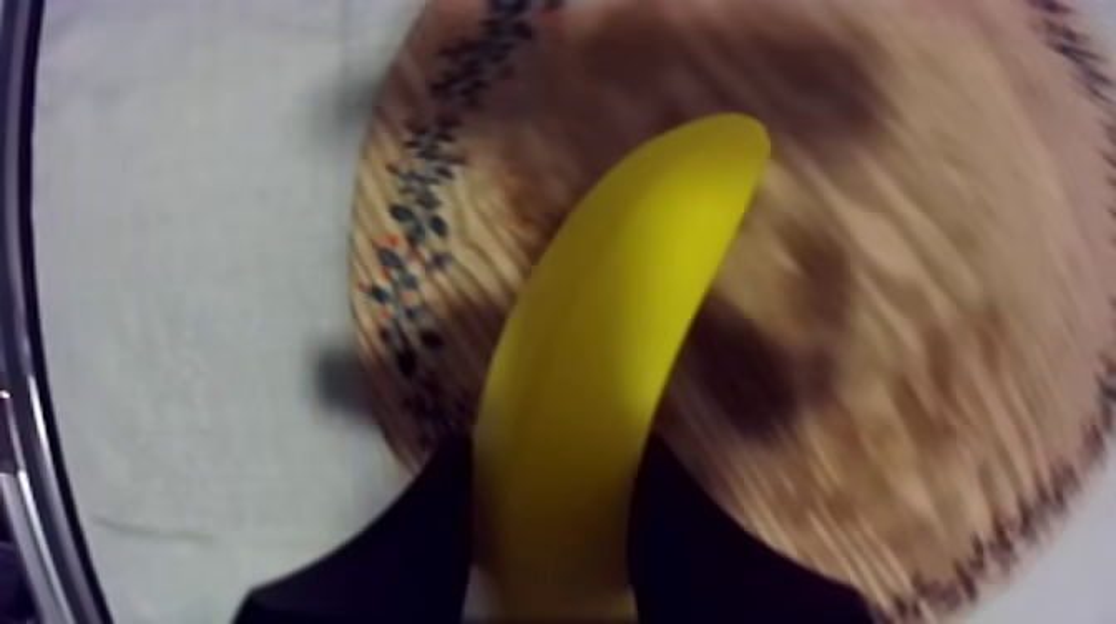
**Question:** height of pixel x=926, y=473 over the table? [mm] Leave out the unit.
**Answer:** 0

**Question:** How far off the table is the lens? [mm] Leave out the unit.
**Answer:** 187

